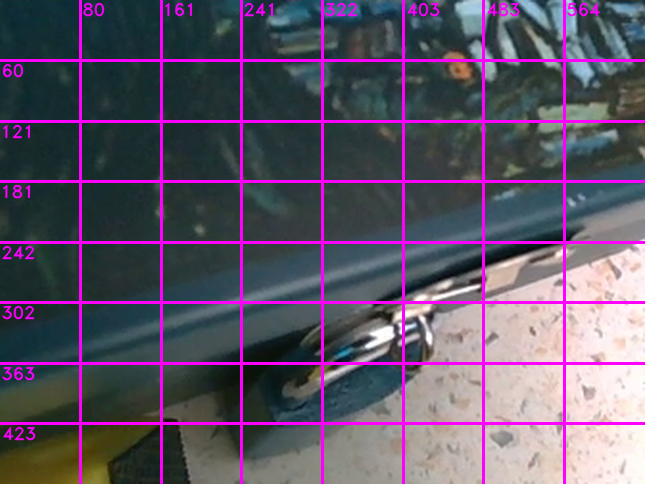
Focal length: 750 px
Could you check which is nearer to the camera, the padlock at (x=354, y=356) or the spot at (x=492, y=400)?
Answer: the padlock at (x=354, y=356)
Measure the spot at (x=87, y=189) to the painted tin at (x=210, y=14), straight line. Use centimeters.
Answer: 1.6cm
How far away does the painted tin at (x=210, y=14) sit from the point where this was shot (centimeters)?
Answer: 5.5cm
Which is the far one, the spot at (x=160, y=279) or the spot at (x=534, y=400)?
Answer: the spot at (x=534, y=400)
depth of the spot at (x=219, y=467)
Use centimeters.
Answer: 11.8cm
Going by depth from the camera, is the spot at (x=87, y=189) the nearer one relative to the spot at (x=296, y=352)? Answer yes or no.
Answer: yes
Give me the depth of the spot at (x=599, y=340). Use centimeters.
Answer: 14.4cm
